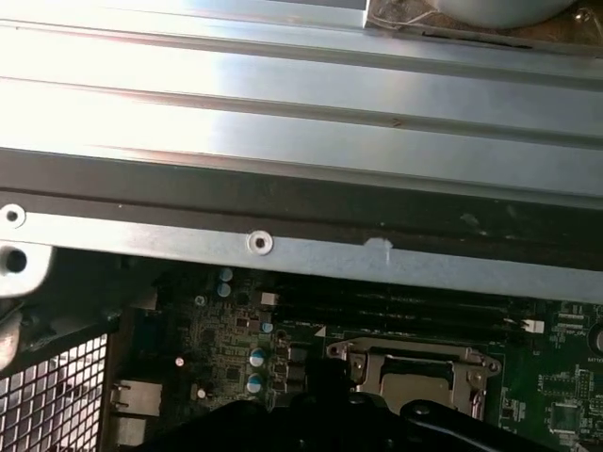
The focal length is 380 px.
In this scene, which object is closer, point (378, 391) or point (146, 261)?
point (146, 261)

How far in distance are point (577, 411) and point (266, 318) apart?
0.628 feet

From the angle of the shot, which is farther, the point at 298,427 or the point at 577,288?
the point at 298,427

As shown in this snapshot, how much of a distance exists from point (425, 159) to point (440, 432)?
184 millimetres

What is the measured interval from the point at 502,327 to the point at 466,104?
14.5 cm

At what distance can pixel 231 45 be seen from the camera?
0.251m

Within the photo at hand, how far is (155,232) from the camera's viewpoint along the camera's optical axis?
74 millimetres

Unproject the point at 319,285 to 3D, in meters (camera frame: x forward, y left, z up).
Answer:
(0.220, -0.012, -0.033)

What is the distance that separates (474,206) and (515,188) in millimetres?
205

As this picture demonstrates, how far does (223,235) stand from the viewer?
0.073m

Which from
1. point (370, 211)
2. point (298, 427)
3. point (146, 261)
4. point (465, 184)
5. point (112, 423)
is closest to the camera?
point (370, 211)

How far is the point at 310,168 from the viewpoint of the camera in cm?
24.8

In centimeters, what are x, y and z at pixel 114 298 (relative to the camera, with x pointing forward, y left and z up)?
(14.4, 7.2, -2.7)

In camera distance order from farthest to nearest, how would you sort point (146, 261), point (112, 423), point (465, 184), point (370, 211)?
point (465, 184)
point (112, 423)
point (146, 261)
point (370, 211)

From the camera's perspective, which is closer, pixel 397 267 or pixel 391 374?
pixel 397 267

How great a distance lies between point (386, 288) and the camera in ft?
0.717

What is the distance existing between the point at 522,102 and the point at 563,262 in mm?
220

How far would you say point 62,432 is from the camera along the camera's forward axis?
0.506ft

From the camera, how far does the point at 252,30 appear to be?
251 millimetres

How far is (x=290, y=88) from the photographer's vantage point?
0.250 meters

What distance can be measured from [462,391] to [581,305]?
89 millimetres

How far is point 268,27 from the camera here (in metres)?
0.251

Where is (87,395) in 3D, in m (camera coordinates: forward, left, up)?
(0.171, 0.098, -0.076)
